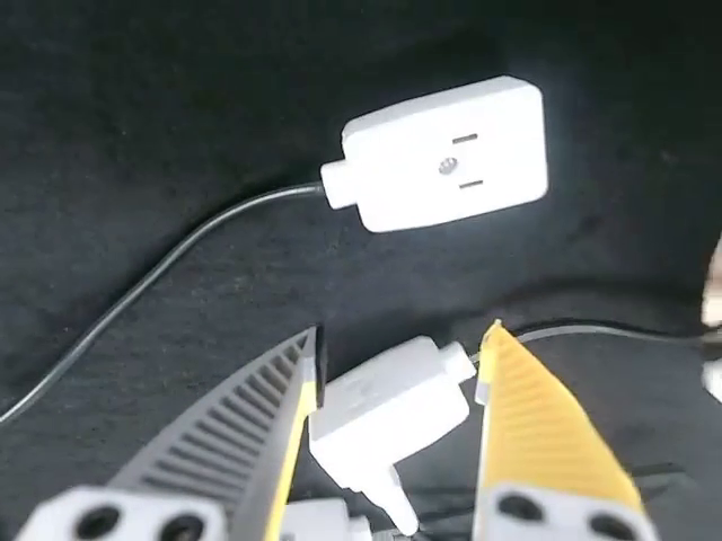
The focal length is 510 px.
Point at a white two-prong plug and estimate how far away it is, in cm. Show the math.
Pixel: (389, 408)
Endpoints: (354, 492), (424, 337)
Apparent span = √((424 - 354)² + (492 - 337)²) = 170 px
Physical span ≈ 5.9 cm
Distance from the camera = focal length · physical span / apparent span = 510 · 5.9 / 170 = 17.7 cm
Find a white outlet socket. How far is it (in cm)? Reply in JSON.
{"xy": [447, 158], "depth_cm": 12.8}
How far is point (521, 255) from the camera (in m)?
0.165
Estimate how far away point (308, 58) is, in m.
0.136
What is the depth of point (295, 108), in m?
0.141
